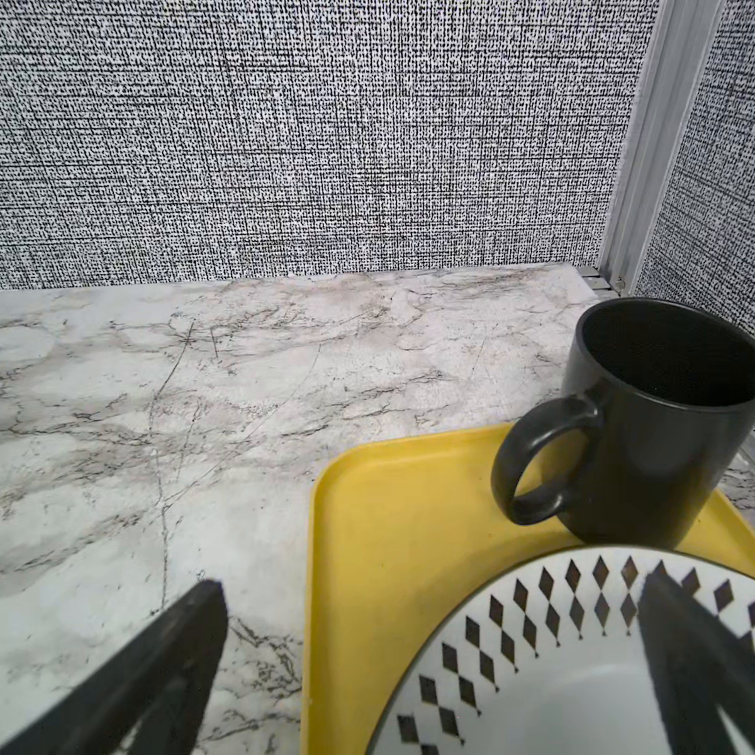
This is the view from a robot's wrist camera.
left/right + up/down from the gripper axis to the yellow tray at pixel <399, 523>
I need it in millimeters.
Left 19 millimeters and down 84 millimeters.
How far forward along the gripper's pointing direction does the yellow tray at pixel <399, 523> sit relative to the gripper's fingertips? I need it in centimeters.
10.5 centimeters.
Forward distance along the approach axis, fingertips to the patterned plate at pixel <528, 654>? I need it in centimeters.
4.0 centimeters.
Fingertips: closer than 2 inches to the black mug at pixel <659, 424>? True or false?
False.
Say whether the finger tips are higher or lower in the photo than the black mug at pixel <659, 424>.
Lower.
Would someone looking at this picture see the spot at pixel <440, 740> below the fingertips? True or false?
True.
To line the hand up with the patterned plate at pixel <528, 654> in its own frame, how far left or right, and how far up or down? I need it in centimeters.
Right 3.8 centimeters and down 8.2 centimeters.
